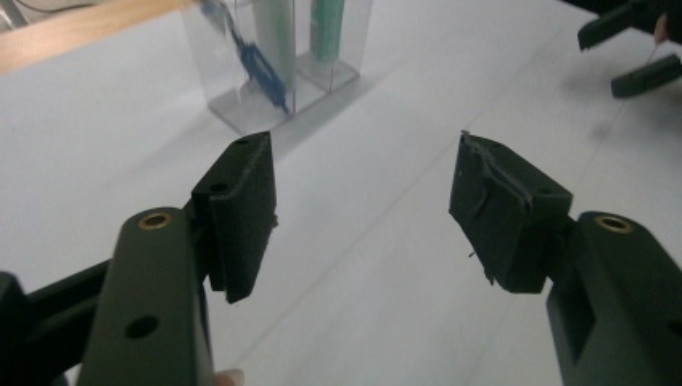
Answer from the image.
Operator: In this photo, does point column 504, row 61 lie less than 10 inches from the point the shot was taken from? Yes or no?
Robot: no
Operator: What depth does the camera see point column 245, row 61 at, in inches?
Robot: roughly 8.1 inches
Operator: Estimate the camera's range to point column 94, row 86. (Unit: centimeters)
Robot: roughly 27.8 centimeters
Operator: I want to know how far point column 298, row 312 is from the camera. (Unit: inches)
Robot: roughly 7.4 inches
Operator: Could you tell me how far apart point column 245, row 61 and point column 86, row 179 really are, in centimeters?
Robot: roughly 13.1 centimeters
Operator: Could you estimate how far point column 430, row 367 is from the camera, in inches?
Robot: roughly 7.0 inches
